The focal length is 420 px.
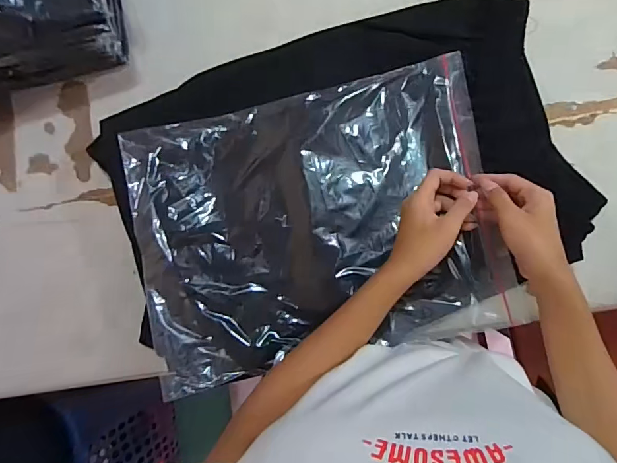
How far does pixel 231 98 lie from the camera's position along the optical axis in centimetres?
53.3

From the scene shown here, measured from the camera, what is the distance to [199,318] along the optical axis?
0.48 meters

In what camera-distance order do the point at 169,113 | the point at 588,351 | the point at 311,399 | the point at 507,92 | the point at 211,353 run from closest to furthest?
1. the point at 311,399
2. the point at 588,351
3. the point at 507,92
4. the point at 211,353
5. the point at 169,113

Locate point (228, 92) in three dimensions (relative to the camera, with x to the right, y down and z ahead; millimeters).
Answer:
(-95, -170, 531)

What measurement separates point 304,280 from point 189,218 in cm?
14.5

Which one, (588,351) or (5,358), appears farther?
(5,358)

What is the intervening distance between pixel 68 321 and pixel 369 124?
1.433ft

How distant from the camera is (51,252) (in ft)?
1.86

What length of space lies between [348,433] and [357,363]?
10.9 centimetres

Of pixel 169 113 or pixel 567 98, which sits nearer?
pixel 567 98

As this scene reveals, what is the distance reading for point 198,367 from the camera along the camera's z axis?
1.544ft

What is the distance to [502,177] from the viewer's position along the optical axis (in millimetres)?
398

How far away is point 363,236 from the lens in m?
0.45

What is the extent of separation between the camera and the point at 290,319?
465mm

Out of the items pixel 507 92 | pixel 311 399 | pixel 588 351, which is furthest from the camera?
pixel 507 92

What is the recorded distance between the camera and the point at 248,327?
0.46 m

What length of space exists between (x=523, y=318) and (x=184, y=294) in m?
0.35

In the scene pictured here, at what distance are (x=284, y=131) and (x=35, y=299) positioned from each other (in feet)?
1.25

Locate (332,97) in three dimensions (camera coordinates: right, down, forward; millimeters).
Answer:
(28, -148, 467)

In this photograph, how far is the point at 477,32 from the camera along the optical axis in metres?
0.43

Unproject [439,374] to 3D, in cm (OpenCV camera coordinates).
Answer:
(9.6, 10.4, 30.0)

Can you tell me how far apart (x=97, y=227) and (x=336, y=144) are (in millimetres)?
317

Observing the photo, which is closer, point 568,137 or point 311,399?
point 311,399
